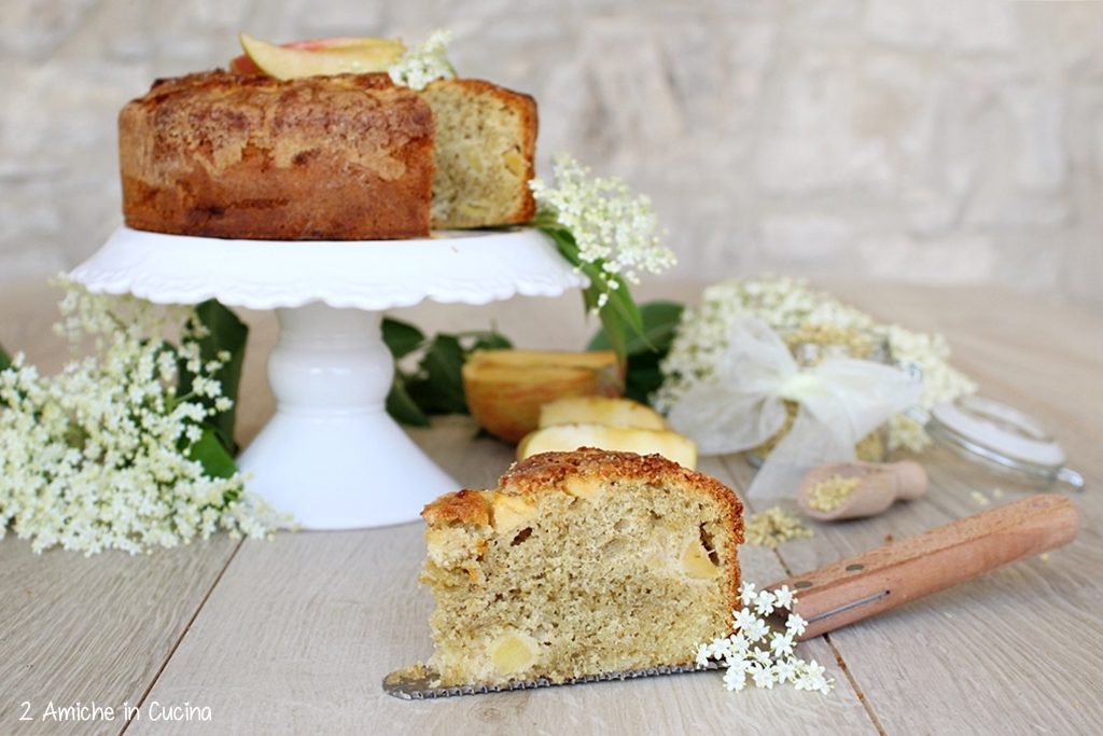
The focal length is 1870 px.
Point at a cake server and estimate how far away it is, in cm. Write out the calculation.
Location: (857, 582)
Edges: (388, 692), (1077, 521)
Apparent size = sqrt((1077 - 388)^2 + (692 - 521)^2) = 710 px
Actual size: about 26.6 cm
Distance = focal length * actual size / apparent size = 1870 * 26.6 / 710 = 70.1 cm
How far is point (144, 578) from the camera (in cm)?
74.1
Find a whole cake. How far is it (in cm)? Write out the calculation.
Location: (324, 156)
Edges: (120, 156), (533, 156)
Apparent size = 533 - 120 = 413 px
Actual size: about 16.9 cm
Distance = focal length * actual size / apparent size = 1870 * 16.9 / 413 = 76.5 cm
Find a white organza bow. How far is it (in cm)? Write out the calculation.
Location: (765, 412)
Edges: (670, 412), (917, 401)
Apparent size = sqrt((917 - 670)^2 + (412 - 401)^2) = 247 px
Actual size: about 11.7 cm
Distance = focal length * actual size / apparent size = 1870 * 11.7 / 247 = 88.6 cm
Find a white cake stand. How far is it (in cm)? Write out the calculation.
Location: (335, 347)
Edges: (75, 276), (583, 285)
Apparent size = sqrt((583 - 75)^2 + (285 - 276)^2) = 508 px
Actual size: about 21.8 cm
Distance = focal length * actual size / apparent size = 1870 * 21.8 / 508 = 80.2 cm
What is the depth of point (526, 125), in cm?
80.8
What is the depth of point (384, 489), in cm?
81.8
